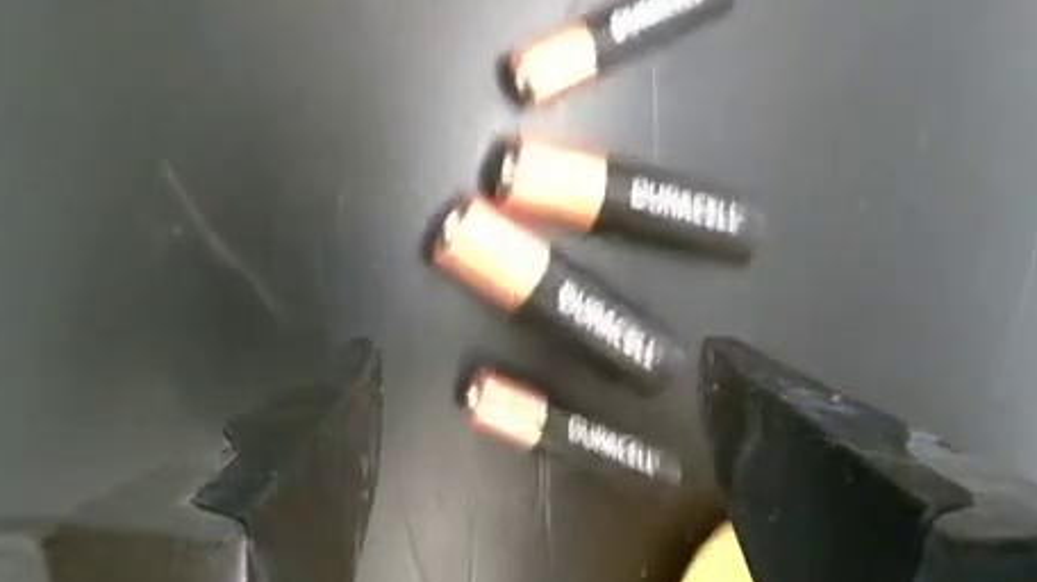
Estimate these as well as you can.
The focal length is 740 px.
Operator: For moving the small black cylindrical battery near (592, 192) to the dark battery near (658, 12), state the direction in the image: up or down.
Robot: up
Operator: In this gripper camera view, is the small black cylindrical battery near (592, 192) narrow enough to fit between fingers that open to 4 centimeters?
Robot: yep
